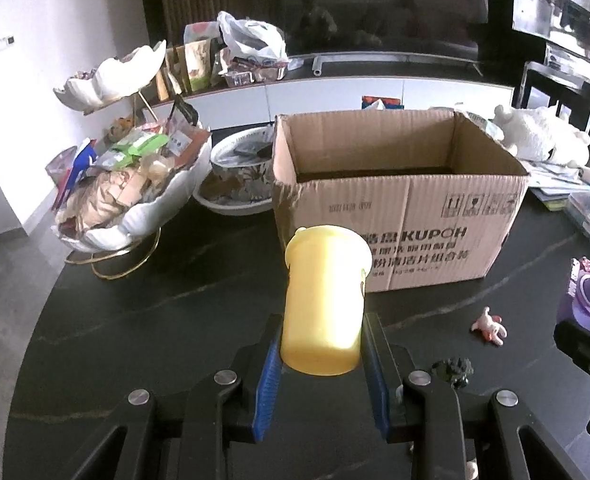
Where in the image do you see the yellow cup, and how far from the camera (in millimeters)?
(325, 297), 108 millimeters

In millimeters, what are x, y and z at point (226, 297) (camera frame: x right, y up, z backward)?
(-80, -67, -333)

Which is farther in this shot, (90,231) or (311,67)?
(311,67)

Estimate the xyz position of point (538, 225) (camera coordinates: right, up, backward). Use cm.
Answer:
(38.3, 2.6, -34.6)

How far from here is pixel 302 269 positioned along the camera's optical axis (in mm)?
120

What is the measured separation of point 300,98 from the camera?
1261 millimetres

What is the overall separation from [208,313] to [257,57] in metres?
1.334

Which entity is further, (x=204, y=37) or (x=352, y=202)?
(x=204, y=37)

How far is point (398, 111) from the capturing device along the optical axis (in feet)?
0.996

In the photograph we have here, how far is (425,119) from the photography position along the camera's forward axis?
0.305m

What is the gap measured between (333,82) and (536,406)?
4.439 feet

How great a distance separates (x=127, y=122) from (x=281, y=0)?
6.344 ft

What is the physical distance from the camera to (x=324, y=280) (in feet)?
0.371

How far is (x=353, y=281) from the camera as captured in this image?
0.381 ft

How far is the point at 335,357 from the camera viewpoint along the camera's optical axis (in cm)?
9.6

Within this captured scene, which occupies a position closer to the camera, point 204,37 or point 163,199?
point 163,199

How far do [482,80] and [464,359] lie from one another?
1.527 m

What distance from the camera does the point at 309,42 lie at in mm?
1297
